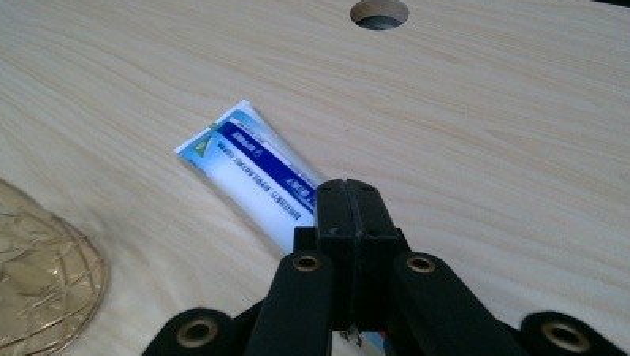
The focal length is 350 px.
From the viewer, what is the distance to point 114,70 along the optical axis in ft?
0.92

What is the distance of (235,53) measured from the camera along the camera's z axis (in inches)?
10.97

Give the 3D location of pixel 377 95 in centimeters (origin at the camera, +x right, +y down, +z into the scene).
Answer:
(4.3, -5.7, 24.0)

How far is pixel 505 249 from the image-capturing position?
177 mm

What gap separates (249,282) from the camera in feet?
0.58

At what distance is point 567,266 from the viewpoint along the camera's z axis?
0.17 metres

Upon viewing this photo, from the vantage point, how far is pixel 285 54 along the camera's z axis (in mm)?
272

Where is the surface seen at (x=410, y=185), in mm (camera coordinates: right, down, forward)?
(55, 5, 201)

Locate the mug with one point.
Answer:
(22, 284)

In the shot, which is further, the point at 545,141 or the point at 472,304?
the point at 545,141

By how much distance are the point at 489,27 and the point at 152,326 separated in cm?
30.5

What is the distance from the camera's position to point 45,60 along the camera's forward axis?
0.968ft

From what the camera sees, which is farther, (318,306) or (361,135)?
(361,135)

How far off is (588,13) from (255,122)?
0.27 m

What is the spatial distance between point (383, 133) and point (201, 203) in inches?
4.78

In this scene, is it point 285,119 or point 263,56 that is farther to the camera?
point 263,56

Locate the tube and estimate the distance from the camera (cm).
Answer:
[252,162], 19.0 cm

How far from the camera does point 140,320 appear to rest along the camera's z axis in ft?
0.56

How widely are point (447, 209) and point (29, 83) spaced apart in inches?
13.26
